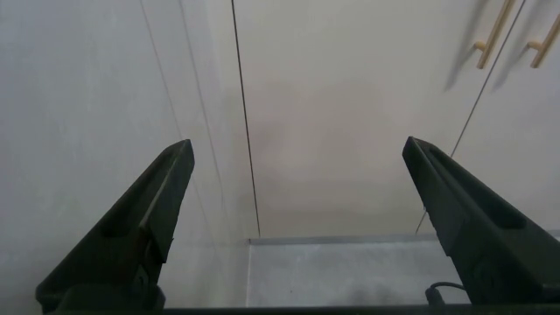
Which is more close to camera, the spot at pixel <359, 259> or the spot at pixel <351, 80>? The spot at pixel <351, 80>
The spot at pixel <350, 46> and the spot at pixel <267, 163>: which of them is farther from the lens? The spot at pixel <267, 163>
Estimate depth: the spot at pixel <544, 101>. 484 millimeters
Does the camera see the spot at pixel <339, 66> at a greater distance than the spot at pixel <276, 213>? No
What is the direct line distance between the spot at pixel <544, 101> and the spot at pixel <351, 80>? 346 millimeters
